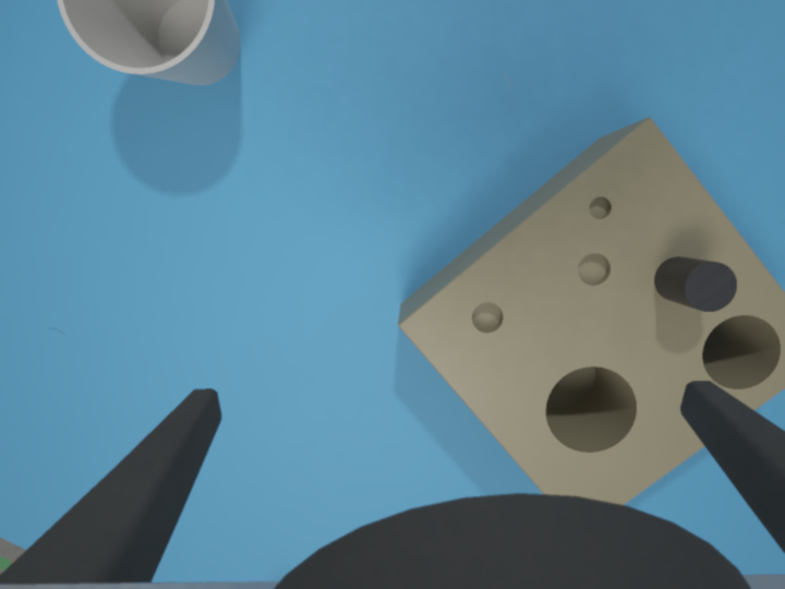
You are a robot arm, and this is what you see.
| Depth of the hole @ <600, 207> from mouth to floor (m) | 0.004 |
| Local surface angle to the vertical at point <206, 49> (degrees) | 9 |
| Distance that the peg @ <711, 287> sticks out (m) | 0.021 |
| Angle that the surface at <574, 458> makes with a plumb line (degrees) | 90 |
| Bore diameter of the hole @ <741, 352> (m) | 0.027 |
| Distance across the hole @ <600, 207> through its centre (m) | 0.008 |
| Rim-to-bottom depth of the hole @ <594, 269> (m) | 0.004 |
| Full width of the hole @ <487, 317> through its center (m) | 0.011 |
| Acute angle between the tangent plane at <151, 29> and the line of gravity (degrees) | 10 |
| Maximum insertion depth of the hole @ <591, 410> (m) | 0.043 |
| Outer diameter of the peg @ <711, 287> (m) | 0.016 |
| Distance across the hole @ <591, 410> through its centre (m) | 0.032 |
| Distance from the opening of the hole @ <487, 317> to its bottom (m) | 0.006 |
